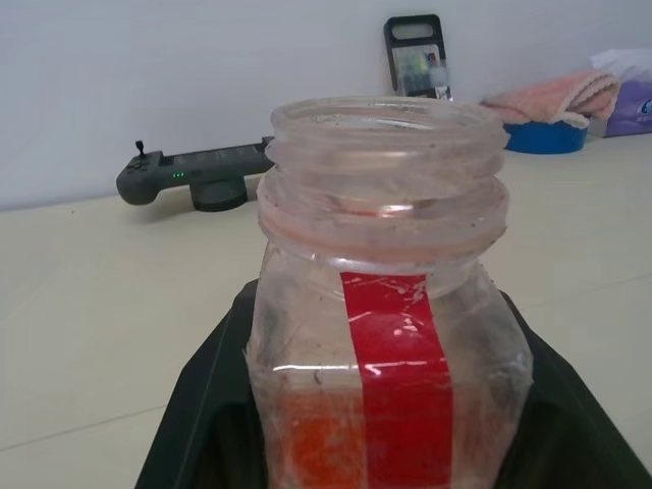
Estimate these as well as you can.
From where this photo was taken, how far away is the surface at (158,149)?
A) 87.5 centimetres
B) 32.0 centimetres
C) 52.9 centimetres
D) 144.5 centimetres
C
Let me know the depth of the surface at (444,28).
A) 58.5 centimetres
B) 89.3 centimetres
A
So how far away from us is the surface at (56,448) in this picture?
A) 19.7 centimetres
B) 12.8 centimetres
C) 8.3 centimetres
A
Where along the depth axis is the surface at (151,170), counting from the camera?
A) 20.9 centimetres
B) 43.0 centimetres
C) 10.2 centimetres
B
Find the distance between the surface at (636,277) and the camera.
A) 47.0 centimetres
B) 129.9 centimetres
C) 28.3 centimetres
D) 78.1 centimetres
C
the depth at the surface at (69,448)?
A) 32.4 centimetres
B) 19.7 centimetres
B
